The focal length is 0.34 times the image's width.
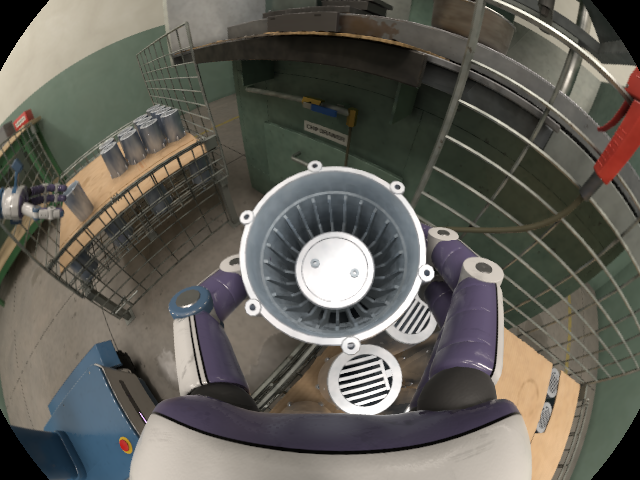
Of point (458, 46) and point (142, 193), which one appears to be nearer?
point (458, 46)

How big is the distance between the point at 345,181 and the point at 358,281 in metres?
0.062

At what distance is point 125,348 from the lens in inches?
21.70

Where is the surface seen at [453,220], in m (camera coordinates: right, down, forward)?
(0.349, -0.051, 0.496)

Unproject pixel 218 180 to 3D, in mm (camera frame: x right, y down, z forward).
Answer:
(-371, -218, 719)

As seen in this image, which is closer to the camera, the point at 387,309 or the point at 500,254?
the point at 387,309

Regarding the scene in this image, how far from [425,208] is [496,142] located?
26.5cm

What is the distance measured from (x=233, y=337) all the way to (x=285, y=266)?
653mm

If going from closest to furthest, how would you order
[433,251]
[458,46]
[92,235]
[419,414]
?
[419,414], [433,251], [458,46], [92,235]

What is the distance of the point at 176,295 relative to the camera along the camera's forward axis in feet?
0.260

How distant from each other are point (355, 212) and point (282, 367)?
0.682 ft

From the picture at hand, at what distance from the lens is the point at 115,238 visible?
445 mm

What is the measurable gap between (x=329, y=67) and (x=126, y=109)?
7.683 ft

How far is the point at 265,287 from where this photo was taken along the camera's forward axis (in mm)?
109

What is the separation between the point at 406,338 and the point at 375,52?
32.8cm

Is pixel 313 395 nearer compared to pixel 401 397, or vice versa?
pixel 401 397

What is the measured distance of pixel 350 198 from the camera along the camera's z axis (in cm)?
12.7

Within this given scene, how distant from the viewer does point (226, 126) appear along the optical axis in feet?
5.250

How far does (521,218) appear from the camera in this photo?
1.149 feet

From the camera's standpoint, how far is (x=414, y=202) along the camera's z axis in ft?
1.033

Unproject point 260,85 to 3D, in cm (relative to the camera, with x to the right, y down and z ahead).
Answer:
(-20.4, -52.9, 59.7)

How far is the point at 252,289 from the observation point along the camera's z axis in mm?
90

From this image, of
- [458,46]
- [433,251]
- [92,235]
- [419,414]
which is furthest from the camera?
[92,235]
